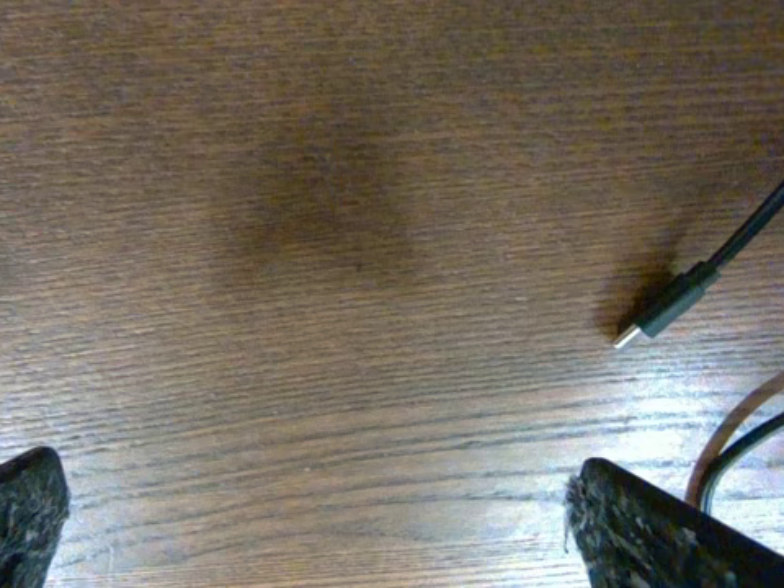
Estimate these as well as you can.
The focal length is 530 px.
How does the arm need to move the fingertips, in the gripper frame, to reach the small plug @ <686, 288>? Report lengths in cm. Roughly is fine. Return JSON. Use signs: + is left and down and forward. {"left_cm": -9, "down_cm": -2, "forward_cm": 5}
